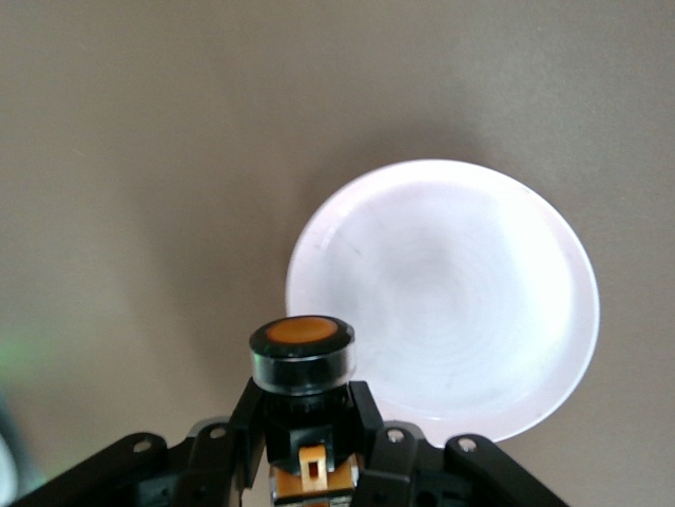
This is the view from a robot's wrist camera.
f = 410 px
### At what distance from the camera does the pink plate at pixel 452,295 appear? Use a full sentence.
Seen from the camera, the pink plate at pixel 452,295 lies at a depth of 25.0 cm.

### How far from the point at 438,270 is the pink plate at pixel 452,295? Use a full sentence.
The straight-line distance between the pink plate at pixel 452,295 and the point at 438,270 is 1.8 cm.

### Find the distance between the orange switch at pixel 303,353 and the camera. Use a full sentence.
The depth of the orange switch at pixel 303,353 is 12.5 cm.

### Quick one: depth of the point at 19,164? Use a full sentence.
The camera is separated from the point at 19,164 by 33.6 cm.

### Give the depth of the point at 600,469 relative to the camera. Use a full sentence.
The distance from the camera to the point at 600,469 comes out to 25.5 cm.

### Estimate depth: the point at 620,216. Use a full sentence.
The image puts the point at 620,216 at a depth of 22.2 cm.

